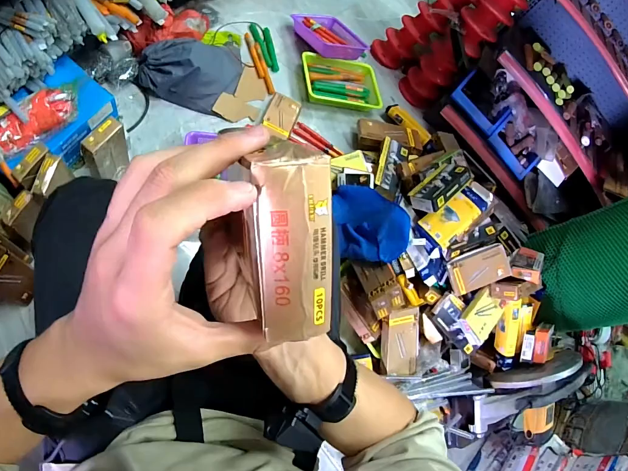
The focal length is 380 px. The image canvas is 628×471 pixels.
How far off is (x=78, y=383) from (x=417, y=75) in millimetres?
1441

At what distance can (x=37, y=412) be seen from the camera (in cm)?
18.0

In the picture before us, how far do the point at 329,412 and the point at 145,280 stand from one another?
25.7cm

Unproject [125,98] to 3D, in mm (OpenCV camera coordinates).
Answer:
(-549, -424, 977)

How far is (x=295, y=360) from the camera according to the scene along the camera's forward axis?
1.005ft

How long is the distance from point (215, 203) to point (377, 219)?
0.852 metres

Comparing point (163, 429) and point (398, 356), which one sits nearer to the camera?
point (163, 429)

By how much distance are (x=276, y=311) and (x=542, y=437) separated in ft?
4.289

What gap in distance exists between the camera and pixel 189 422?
0.381 meters

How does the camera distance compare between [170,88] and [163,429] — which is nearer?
[163,429]

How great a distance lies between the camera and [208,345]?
0.183 meters

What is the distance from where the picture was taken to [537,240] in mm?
1188

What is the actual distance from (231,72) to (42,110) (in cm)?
59.5

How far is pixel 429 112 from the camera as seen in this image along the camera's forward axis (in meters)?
1.372

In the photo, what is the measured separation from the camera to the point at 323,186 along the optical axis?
0.161m

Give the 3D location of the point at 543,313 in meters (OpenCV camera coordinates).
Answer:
(0.798, 0.245, 1.090)

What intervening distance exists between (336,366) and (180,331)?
20.0 centimetres

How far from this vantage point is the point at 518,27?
3.749 ft

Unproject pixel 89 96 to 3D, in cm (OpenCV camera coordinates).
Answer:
(-54.7, -36.5, 77.8)

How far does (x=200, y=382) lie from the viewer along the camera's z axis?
42.8 centimetres
